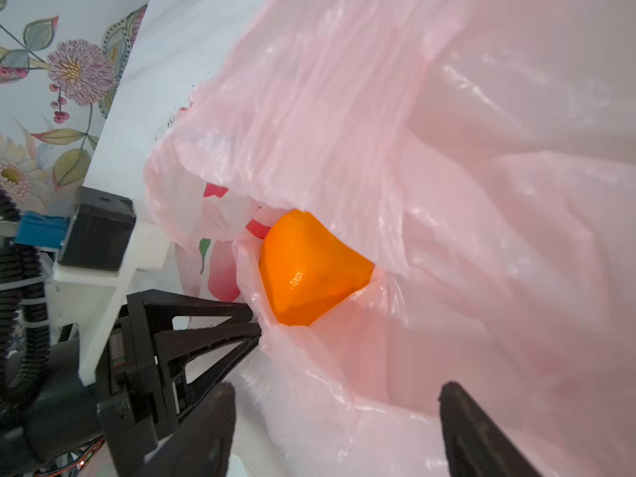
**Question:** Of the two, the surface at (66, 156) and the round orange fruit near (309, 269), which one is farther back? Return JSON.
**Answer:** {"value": "surface at (66, 156)"}

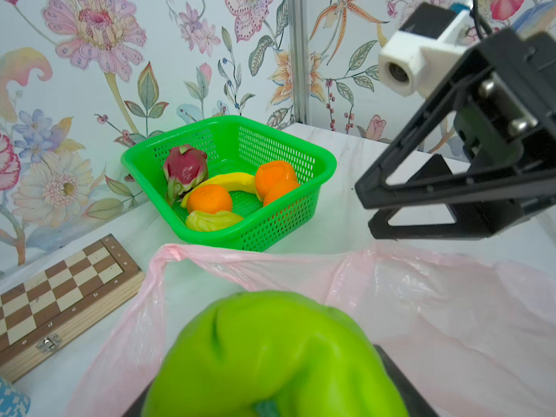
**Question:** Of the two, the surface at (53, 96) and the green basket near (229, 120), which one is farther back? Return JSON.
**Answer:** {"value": "green basket near (229, 120)"}

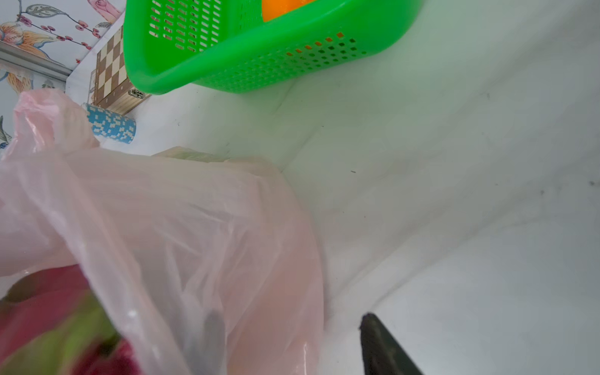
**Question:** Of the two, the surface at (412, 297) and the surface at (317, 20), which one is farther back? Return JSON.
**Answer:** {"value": "surface at (412, 297)"}

